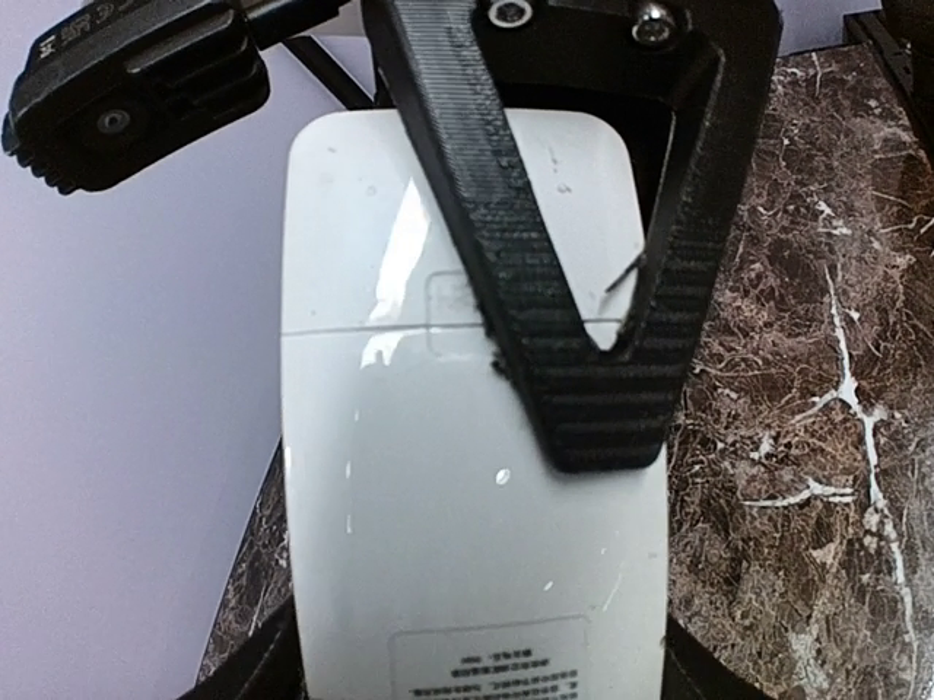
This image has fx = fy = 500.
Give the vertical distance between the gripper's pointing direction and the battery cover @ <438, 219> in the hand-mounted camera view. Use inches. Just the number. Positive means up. +3.0
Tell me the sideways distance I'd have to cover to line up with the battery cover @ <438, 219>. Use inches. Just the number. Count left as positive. +0.2
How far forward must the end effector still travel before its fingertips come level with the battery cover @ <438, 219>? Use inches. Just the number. 0.3
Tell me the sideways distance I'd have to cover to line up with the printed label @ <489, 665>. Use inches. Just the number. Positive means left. -0.1
